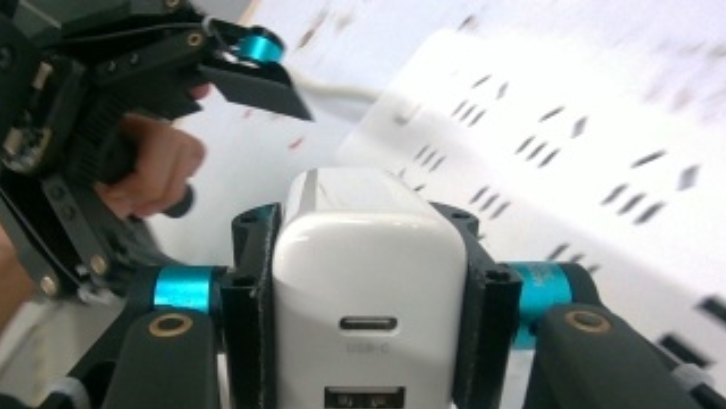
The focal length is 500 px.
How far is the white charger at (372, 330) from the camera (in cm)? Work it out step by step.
True size ≈ 3.2 cm
Opposite edges: (277, 330), (457, 330)
Size in pixels = 457 - 277 = 180 px
Depth = focal length * true size / size in pixels = 500 * 3.2 / 180 = 8.9 cm
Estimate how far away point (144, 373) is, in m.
0.065
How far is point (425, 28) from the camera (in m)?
0.307
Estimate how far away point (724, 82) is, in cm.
17.6
